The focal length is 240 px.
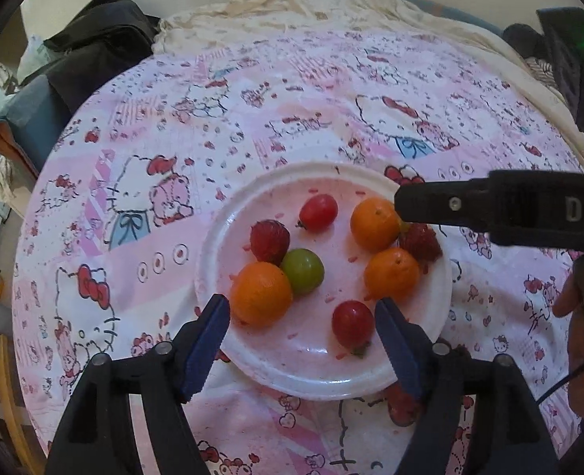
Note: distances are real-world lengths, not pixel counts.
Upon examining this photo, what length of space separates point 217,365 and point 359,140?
247mm

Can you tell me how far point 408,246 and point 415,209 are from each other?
8.0cm

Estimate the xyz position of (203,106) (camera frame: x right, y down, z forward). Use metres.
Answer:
(-0.135, -0.195, 0.310)

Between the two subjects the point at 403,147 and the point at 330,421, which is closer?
the point at 330,421

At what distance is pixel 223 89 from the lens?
1.101ft

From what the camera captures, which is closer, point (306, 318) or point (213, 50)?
point (306, 318)

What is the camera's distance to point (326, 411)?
0.136m

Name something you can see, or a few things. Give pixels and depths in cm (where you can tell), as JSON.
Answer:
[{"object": "cream cloth", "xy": [300, 10]}, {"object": "white plate", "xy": [433, 310], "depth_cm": 15.4}, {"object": "pink cartoon-cat cloth", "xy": [182, 140], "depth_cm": 26.6}, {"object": "green round fruit", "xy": [303, 270], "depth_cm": 17.0}]

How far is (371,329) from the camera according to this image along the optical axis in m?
0.154

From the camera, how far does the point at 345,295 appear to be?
185 millimetres

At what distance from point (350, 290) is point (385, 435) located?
121 millimetres

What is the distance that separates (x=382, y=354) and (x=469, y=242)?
144 mm

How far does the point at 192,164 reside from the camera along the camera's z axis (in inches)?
9.47

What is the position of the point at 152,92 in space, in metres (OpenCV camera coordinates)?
(-0.268, -0.274, 0.346)

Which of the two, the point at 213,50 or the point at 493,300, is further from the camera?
the point at 213,50

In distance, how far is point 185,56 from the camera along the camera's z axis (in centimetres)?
51.2

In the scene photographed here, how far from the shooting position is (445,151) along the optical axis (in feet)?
0.785

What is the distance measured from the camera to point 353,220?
193mm
